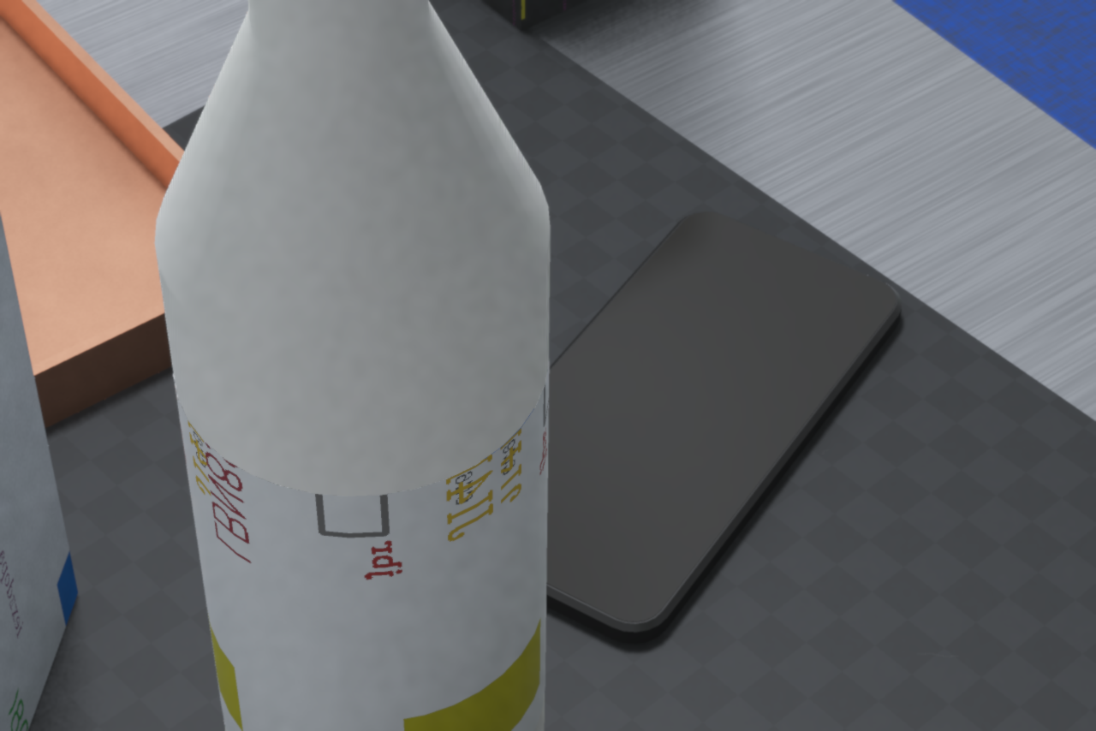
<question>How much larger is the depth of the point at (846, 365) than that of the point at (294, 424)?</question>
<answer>23.7 centimeters</answer>
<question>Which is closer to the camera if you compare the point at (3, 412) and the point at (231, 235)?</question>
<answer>the point at (231, 235)</answer>
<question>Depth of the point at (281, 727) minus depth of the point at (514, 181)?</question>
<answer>7.6 centimeters</answer>
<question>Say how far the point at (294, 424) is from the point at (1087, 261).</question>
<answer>35.3 centimeters</answer>
